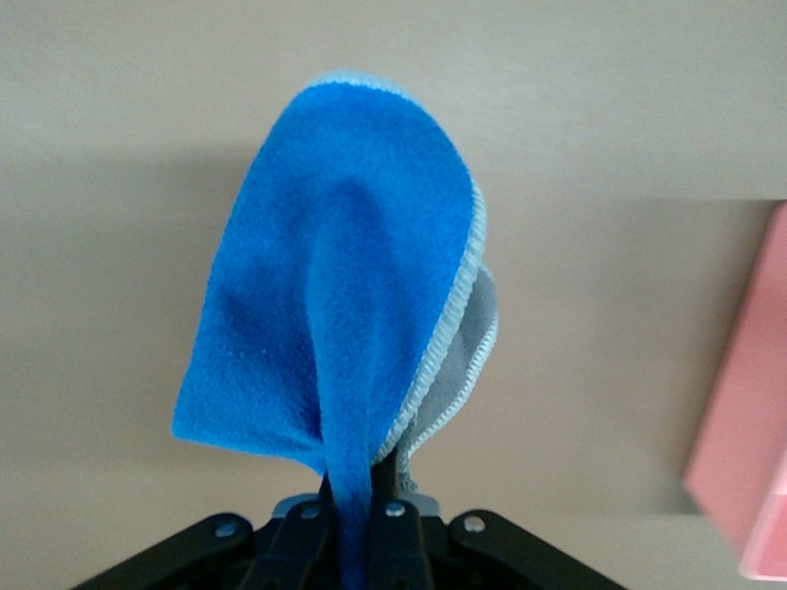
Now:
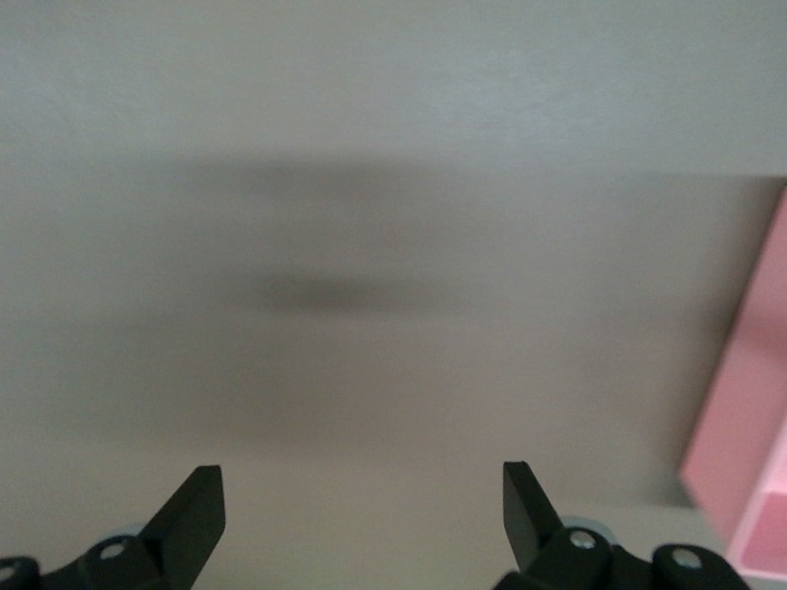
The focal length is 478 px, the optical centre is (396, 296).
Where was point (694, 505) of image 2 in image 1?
[702, 513]
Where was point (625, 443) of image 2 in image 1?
[633, 457]
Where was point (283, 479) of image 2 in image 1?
hidden
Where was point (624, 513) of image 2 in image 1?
[633, 524]
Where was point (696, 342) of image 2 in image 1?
[697, 358]
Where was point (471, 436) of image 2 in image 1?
[487, 463]
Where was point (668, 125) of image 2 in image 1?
[669, 157]
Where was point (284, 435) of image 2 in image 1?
[297, 477]
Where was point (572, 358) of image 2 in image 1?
[583, 380]
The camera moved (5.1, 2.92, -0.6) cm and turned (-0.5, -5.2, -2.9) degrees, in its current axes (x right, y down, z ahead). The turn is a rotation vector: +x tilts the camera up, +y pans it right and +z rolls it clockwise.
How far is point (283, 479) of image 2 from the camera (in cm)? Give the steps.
In image 1: hidden, so can't triangulate
Estimated depth ≈ 50.7 cm
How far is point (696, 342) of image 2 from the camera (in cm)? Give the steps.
In image 1: (697, 358)
Lens distortion: small
With the camera's turn undone = (697, 358) rotated by (0.5, 5.2, 2.9) degrees = (757, 375)
Disparity in x = 757 − 696 = 61 px
Pixels from centre = 757 − 396 = 361 px
Depth = (focal length × move right − pixels from centre × move ahead) / disparity = (478 × 5.1 − 361 × (-0.6)) / 61 = (2437.8 − (-216.6)) / 61 = 2654.4 / 61 = 43.5 cm
